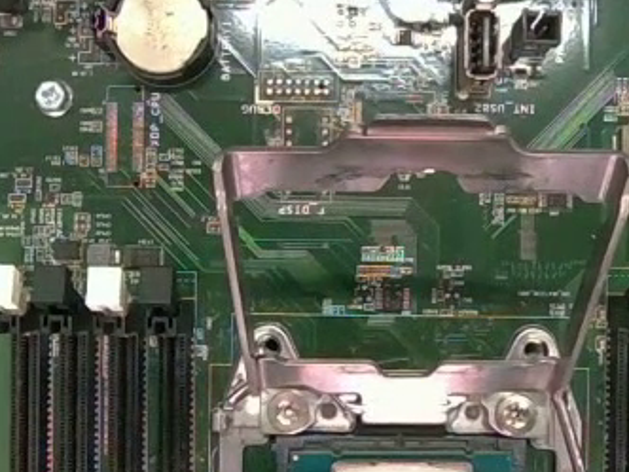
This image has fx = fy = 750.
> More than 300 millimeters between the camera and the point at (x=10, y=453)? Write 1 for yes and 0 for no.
0
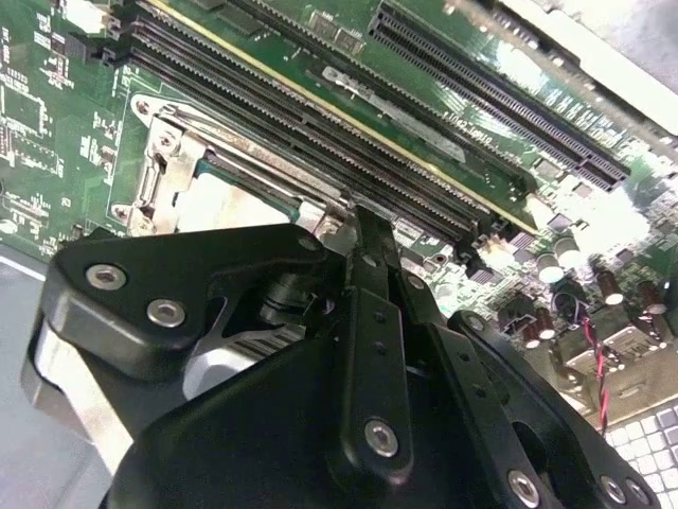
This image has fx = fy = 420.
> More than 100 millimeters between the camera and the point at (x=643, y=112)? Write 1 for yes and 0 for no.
0
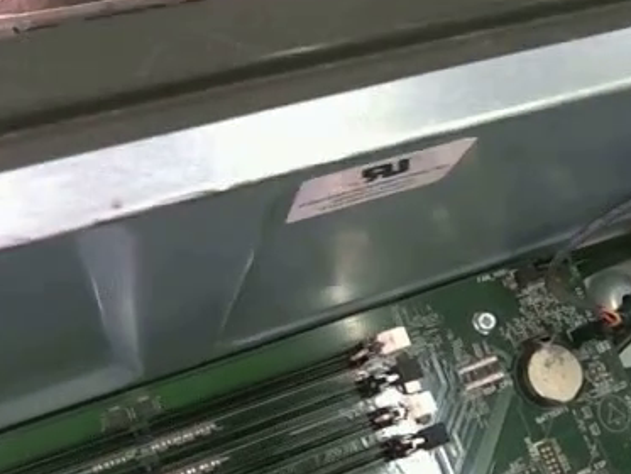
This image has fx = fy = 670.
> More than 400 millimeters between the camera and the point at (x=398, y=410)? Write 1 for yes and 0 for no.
0
